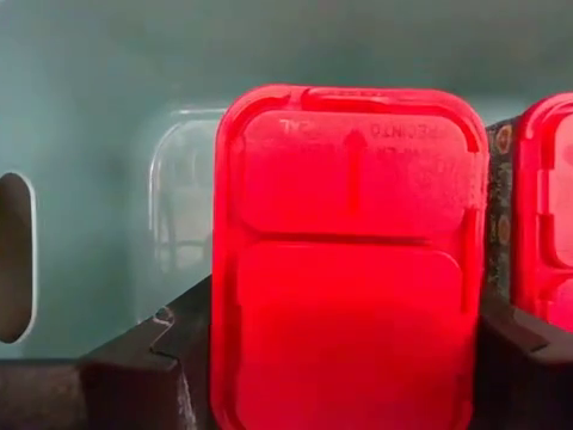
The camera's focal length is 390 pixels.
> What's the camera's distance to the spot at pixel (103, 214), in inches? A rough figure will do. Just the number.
6
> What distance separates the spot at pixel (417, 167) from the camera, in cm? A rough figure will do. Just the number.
7
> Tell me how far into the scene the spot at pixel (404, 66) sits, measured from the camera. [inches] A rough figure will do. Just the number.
5
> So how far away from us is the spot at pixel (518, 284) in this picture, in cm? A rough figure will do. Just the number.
9
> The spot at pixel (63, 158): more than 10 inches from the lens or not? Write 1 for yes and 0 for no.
0
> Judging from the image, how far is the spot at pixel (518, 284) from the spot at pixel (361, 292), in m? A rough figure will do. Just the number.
0.04
